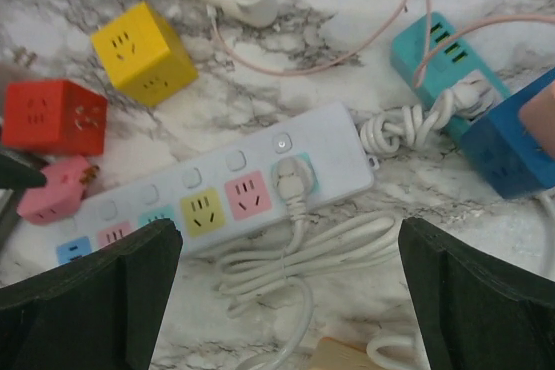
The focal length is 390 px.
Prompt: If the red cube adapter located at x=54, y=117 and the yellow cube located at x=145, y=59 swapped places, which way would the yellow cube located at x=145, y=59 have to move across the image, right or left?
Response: left

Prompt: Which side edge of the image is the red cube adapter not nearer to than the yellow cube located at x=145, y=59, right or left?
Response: right

